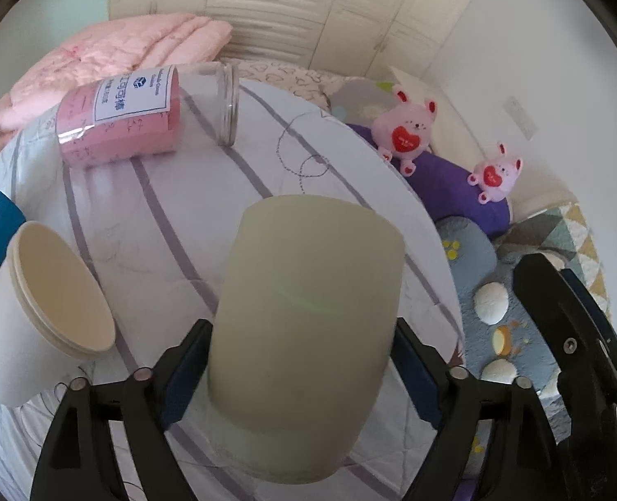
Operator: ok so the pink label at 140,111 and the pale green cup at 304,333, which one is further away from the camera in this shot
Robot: The pink label
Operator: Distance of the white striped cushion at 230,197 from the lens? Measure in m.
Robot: 0.160 m
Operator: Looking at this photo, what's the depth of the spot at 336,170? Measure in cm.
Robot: 19.8 cm
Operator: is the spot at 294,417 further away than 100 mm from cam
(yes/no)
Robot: No
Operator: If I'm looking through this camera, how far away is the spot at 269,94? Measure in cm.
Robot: 22.2 cm
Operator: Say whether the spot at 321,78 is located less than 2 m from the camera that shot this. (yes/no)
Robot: Yes
